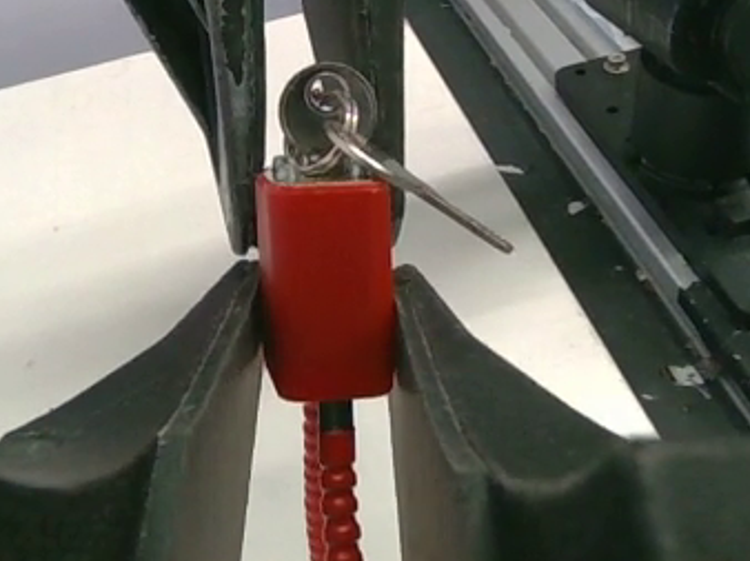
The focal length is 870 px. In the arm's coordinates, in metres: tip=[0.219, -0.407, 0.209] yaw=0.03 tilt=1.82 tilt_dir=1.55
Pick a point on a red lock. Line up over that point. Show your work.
Red lock: pixel (325, 231)
Where the gripper would land: (320, 278)
Offset right in the image ~ 0.006 m
Offset up in the image ~ -0.020 m, after correcting for the viewing angle (in raw pixels, the point is above the landing spot)
Image right, in the arm's axes = (cos(yaw), sin(yaw)) = (cos(0.03), sin(0.03)) = (1.000, 0.030)
Image up, in the arm's axes = (-sin(yaw), cos(yaw)) = (-0.030, 1.000)
Move = offset right * image right + offset up * image up = 0.006 * (1.000, 0.030) + (-0.020) * (-0.030, 1.000) = (0.007, -0.020) m
Goal = tip + move = (0.219, -0.407) + (0.007, -0.020) = (0.226, -0.427) m
Length of the move = sqrt(0.007**2 + (-0.020)**2) = 0.021 m
Already lined up (within 0.02 m)? 0.021 >= 0.02, so no
